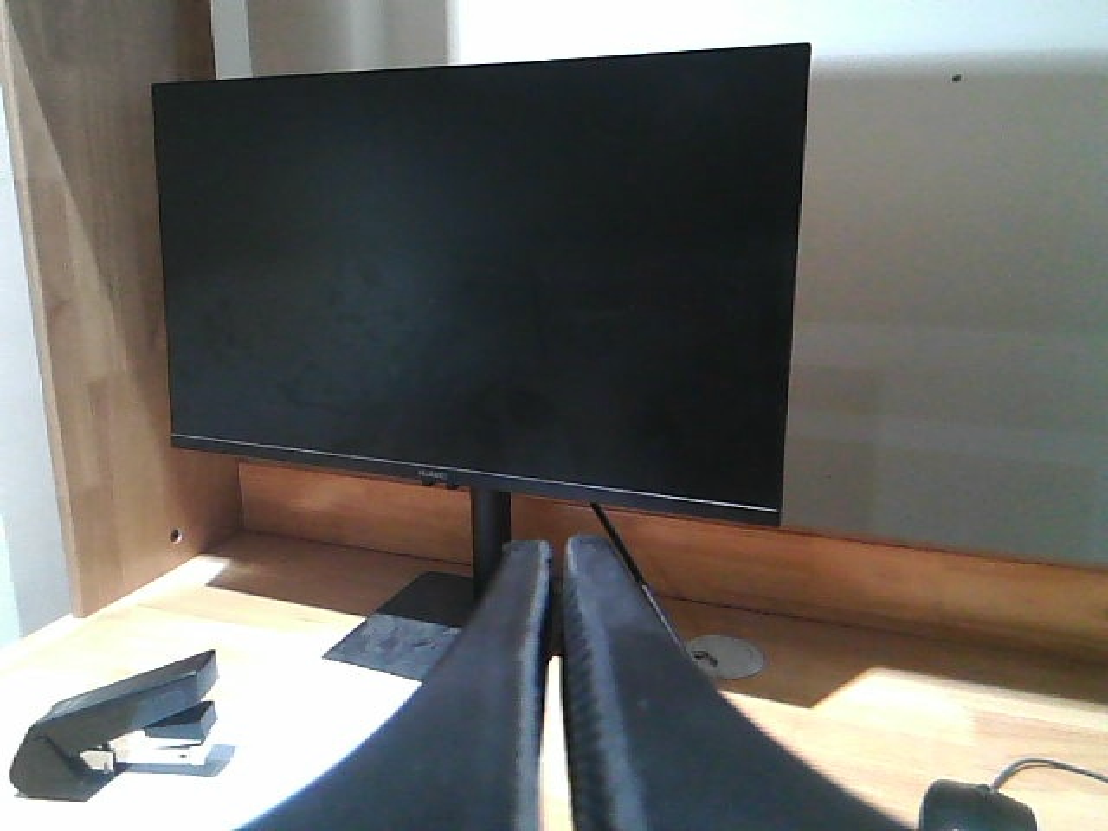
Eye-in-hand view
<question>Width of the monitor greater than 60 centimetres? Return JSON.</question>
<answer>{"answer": false}</answer>
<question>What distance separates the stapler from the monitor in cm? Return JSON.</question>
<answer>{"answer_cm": 38.0}</answer>
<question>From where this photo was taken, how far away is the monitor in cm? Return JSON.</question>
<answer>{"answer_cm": 63.2}</answer>
